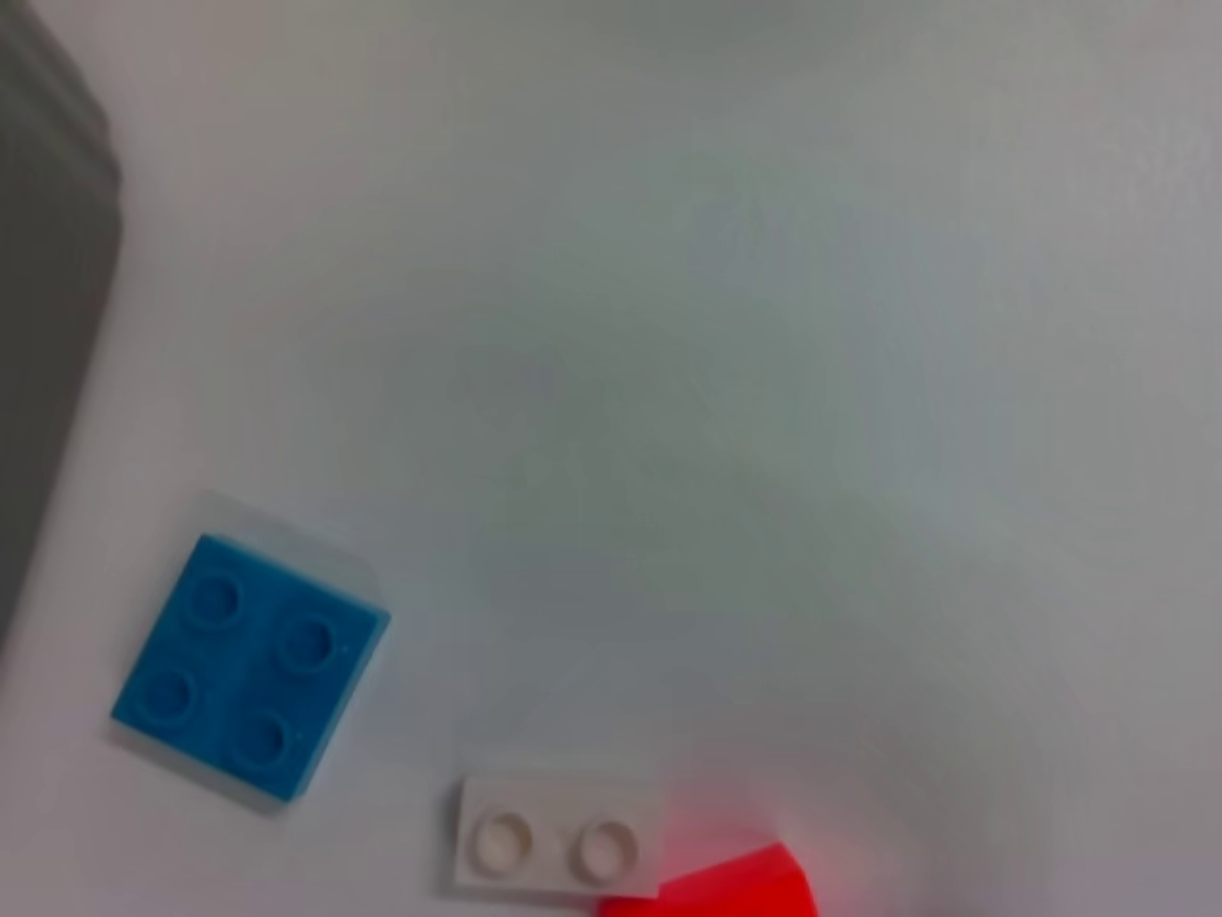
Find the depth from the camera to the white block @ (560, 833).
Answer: About 0.180 m.
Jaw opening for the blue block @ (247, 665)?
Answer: Approximately 0.032 m.
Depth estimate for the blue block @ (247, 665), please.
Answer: 0.179 m, roughly.
